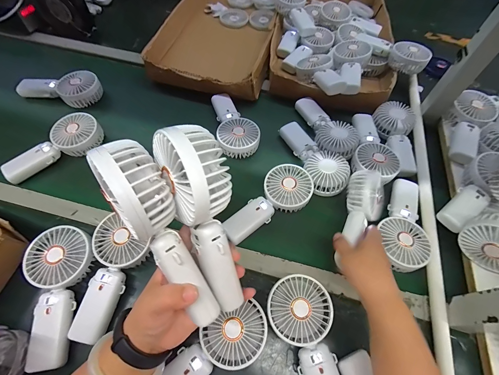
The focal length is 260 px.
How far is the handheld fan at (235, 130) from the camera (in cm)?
56.7
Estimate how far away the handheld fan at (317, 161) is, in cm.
52.8
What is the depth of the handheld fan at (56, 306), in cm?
36.8
